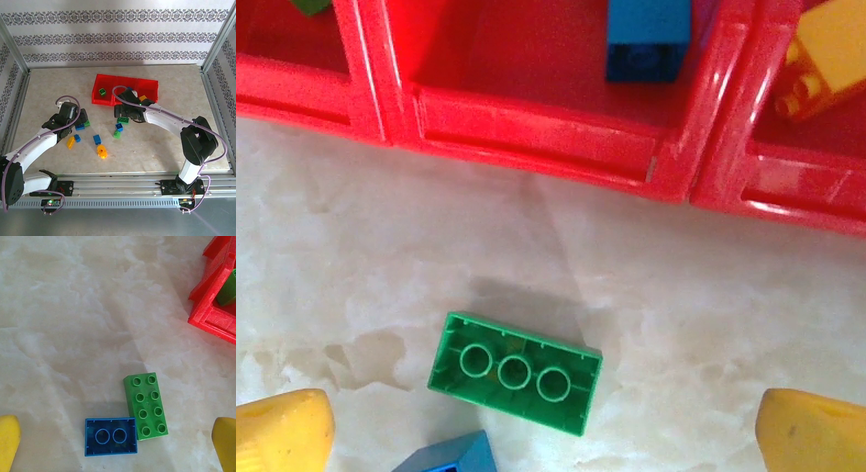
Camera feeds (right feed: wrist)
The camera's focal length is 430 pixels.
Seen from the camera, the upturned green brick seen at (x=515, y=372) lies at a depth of 17.3 cm.
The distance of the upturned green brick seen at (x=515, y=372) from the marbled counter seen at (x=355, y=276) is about 9.2 cm.
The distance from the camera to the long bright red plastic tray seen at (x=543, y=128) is 16.2 cm.
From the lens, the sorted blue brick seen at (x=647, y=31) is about 16.9 cm away.
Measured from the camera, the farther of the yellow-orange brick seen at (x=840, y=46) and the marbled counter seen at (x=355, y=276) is the marbled counter.
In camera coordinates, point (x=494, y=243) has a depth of 19.8 cm.
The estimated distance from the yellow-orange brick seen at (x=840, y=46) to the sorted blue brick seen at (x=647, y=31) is 6.9 cm.
